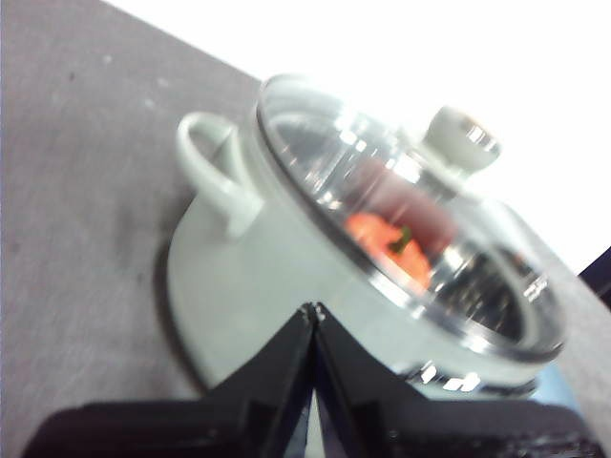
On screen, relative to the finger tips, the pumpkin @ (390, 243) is higher.
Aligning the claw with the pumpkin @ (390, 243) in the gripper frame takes 5.8 cm right and 5.0 cm down.
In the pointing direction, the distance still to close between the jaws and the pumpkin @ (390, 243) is 18.0 cm.
